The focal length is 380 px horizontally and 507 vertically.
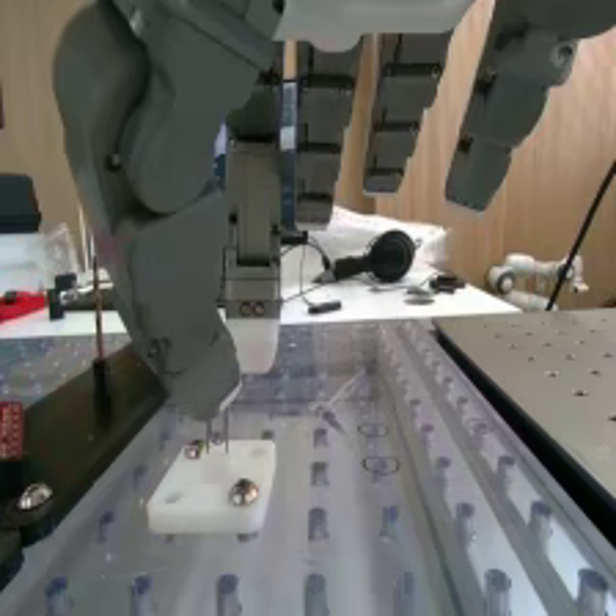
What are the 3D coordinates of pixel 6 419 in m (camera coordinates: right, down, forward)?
(-0.119, 0.033, 0.145)

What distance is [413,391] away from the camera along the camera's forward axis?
0.212 meters

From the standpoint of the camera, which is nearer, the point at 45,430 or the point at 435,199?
the point at 45,430

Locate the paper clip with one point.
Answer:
(226,427)

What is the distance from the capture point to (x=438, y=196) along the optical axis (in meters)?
2.476

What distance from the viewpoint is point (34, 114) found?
2.570 m

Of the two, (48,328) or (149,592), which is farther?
(48,328)

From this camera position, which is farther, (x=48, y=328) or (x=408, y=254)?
(x=408, y=254)

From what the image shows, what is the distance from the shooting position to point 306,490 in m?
0.140

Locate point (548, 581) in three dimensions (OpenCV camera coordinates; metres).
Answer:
(0.064, 0.056, 0.101)

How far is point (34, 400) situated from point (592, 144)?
3236 millimetres

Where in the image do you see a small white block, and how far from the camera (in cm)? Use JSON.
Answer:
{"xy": [193, 499], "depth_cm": 12.7}

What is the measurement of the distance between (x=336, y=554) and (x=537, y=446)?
11.3cm

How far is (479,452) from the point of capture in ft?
0.509

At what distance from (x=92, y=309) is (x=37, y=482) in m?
0.813

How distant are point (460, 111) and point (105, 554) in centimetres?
269.3

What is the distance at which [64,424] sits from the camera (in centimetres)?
18.3

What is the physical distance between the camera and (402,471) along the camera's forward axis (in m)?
0.147

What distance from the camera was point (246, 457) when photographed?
148 mm
